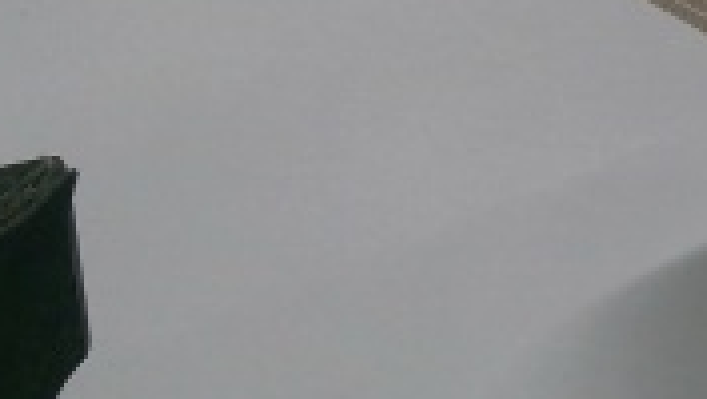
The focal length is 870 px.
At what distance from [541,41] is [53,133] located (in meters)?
0.196

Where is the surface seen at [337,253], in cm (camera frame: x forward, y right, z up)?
(26.0, -0.4, -1.6)

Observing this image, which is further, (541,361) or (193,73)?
(193,73)

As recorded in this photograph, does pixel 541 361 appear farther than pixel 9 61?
No

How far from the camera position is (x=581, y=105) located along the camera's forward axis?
1.067 ft

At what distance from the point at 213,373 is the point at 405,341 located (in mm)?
50

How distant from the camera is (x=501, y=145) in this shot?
0.994 feet

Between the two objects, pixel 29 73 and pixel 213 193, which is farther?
pixel 29 73

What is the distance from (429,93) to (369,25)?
0.182ft

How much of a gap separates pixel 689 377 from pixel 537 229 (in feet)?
0.216

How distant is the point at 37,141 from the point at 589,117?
0.195 m

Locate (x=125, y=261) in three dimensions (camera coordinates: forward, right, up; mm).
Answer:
(255, -64, -17)

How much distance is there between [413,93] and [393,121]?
0.021 m

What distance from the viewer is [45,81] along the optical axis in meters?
0.327

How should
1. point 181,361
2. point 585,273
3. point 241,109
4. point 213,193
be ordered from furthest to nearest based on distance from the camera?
1. point 241,109
2. point 213,193
3. point 585,273
4. point 181,361

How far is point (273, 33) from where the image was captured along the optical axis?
358mm

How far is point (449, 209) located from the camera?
27.7 centimetres

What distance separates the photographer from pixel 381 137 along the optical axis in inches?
12.02

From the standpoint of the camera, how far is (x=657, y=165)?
0.297 m

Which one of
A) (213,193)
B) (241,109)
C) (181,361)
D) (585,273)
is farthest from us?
(241,109)

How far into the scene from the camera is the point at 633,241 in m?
0.267

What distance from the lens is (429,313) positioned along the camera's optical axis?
24.2 centimetres

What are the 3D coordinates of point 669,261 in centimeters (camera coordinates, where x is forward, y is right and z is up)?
(26.0, 9.7, -1.9)
